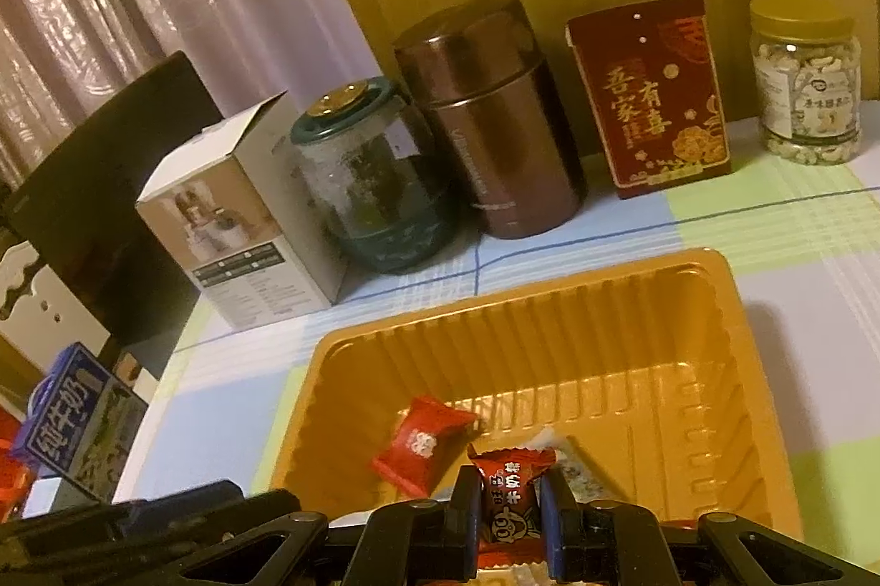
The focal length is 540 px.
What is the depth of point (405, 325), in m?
0.336
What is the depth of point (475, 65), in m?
0.353
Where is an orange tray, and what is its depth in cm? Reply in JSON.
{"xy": [640, 363], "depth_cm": 32.6}
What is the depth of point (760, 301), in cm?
33.2
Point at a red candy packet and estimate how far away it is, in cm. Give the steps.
Position in the image: (409, 463)
Opposite edges: (395, 486), (449, 406)
Size in the image = sqrt((449 - 395)^2 + (486 - 406)^2) = 97 px
True size: about 6.2 cm
Depth = focal length * true size / size in the image = 540 * 6.2 / 97 = 34.5 cm
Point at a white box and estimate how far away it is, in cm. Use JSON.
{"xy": [226, 201], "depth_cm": 39.1}
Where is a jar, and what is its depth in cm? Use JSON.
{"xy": [803, 43], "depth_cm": 32.2}
